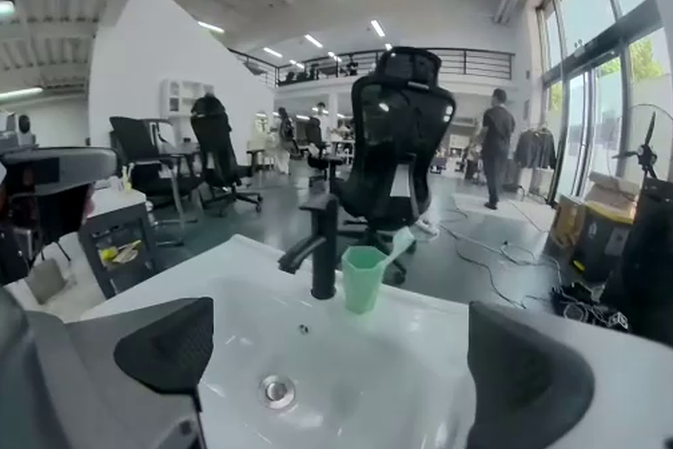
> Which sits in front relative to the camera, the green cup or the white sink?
the green cup
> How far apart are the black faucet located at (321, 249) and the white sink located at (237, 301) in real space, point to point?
~19 centimeters
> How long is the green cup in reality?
~11 centimeters
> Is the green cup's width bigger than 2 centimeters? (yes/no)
yes
